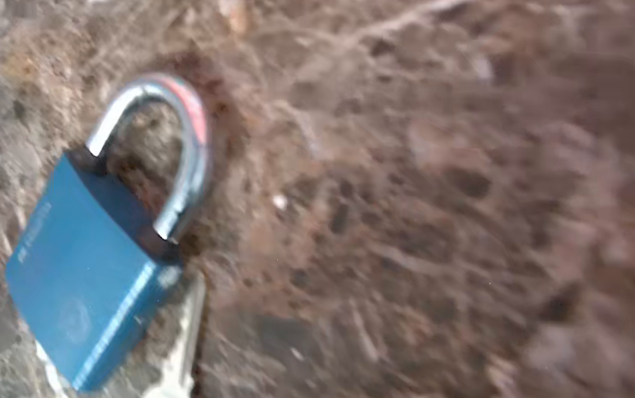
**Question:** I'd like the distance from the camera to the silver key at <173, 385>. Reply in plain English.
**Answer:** The picture puts the silver key at <173, 385> at a depth of 11.3 centimetres.

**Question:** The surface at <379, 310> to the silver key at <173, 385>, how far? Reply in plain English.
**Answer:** From the surface at <379, 310> to the silver key at <173, 385> it is 5.1 centimetres.

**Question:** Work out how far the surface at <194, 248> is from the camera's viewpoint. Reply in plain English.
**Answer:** The surface at <194, 248> is at a depth of 11.6 centimetres.

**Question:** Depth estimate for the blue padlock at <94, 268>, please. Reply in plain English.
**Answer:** Looking through the camera, the blue padlock at <94, 268> is about 10.7 centimetres away.

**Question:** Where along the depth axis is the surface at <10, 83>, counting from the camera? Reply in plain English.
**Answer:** The range from the camera to the surface at <10, 83> is 15.1 centimetres.

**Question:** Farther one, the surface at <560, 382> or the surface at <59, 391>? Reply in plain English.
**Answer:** Looking at the surface at <560, 382> and the surface at <59, 391>, the one further back is the surface at <59, 391>.

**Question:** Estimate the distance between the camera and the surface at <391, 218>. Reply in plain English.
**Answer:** Looking through the camera, the surface at <391, 218> is about 10.0 centimetres away.

